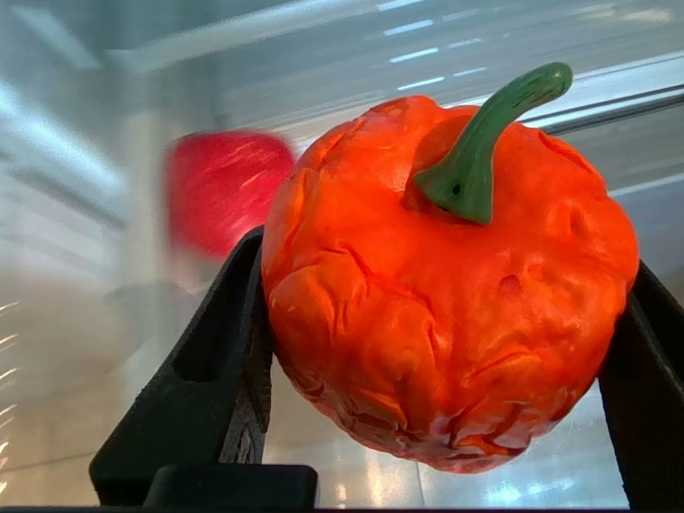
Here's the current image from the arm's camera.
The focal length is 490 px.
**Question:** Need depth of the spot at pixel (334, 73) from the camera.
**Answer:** Along the camera's viewing axis, the spot at pixel (334, 73) is 35.7 cm out.

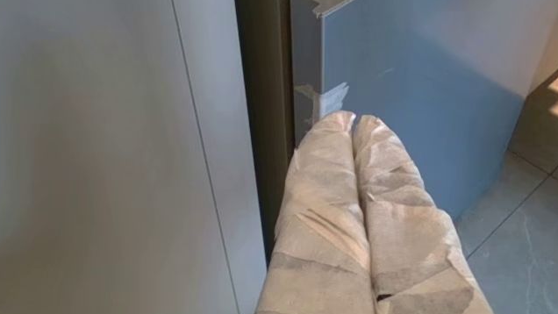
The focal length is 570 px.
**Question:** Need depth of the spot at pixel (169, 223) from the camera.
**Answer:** Along the camera's viewing axis, the spot at pixel (169, 223) is 69.2 cm out.

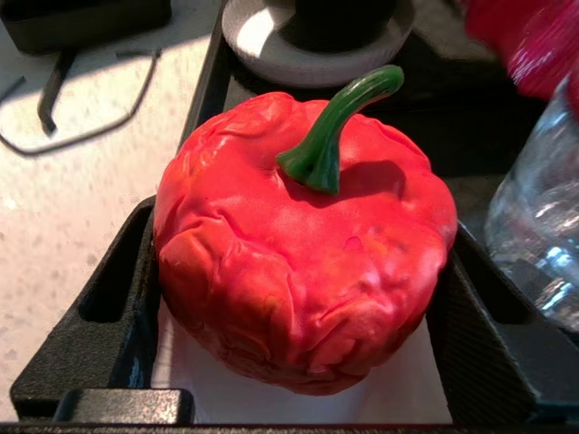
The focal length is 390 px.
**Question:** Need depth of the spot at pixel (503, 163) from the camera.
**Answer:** Along the camera's viewing axis, the spot at pixel (503, 163) is 21.5 cm out.

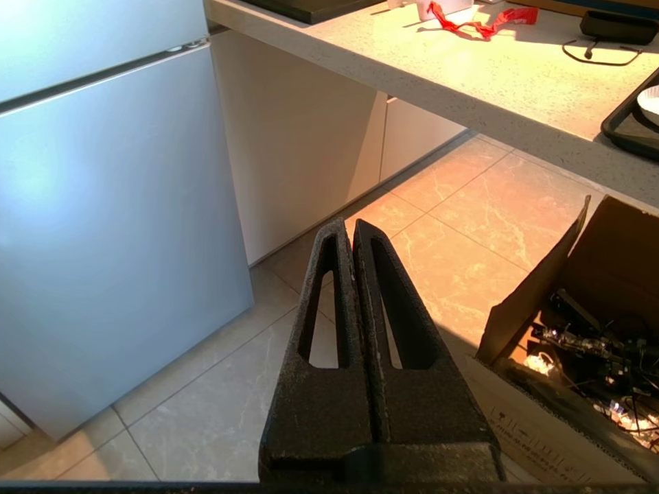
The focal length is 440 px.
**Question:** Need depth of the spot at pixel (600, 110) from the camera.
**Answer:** Along the camera's viewing axis, the spot at pixel (600, 110) is 52.4 cm out.

